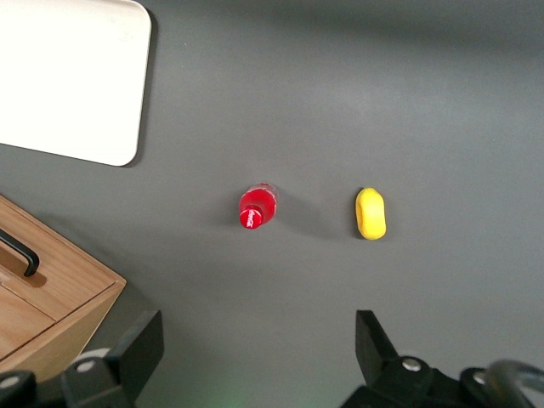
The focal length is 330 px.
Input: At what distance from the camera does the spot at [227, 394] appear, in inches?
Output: The camera is 25.2 in from the spot at [227, 394].
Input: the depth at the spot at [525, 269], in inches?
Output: It's about 22.6 in away.
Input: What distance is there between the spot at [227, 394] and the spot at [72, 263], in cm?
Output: I'd say 38.1 cm.
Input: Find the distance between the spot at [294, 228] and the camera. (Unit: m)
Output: I'd say 0.577 m.
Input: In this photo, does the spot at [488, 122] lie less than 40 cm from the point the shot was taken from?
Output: No
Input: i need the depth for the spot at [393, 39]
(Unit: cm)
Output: Roughly 51.9 cm.
